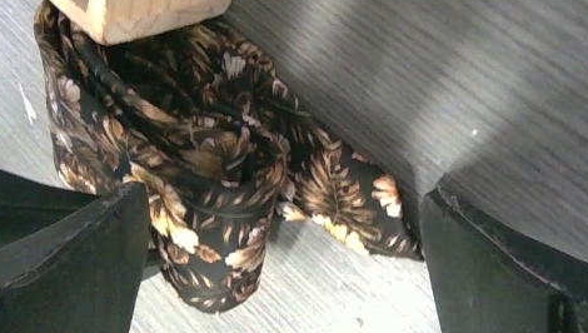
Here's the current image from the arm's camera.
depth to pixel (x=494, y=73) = 13 cm
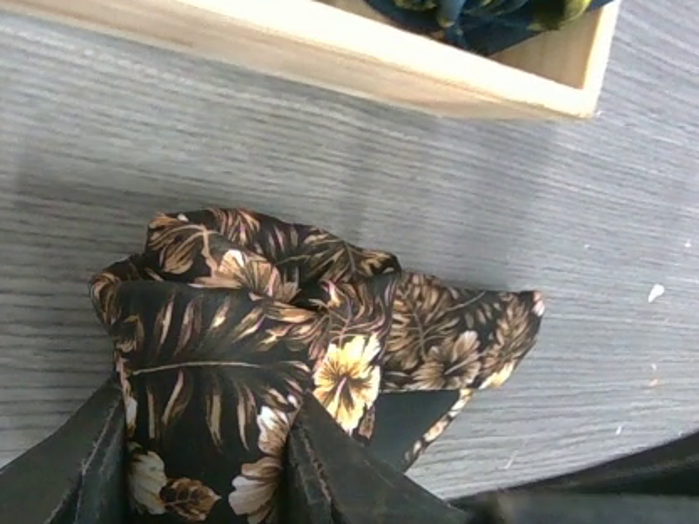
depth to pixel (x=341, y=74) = 17 cm
